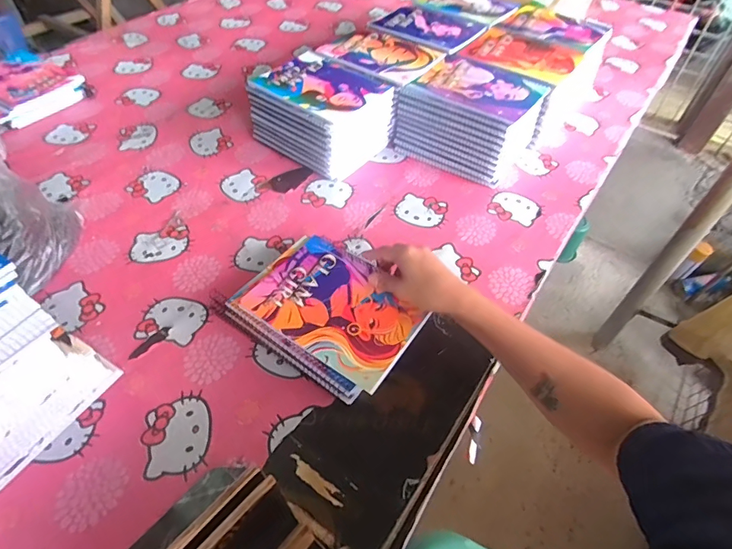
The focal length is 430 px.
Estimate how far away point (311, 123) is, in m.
0.706
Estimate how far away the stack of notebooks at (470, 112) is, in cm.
76.2
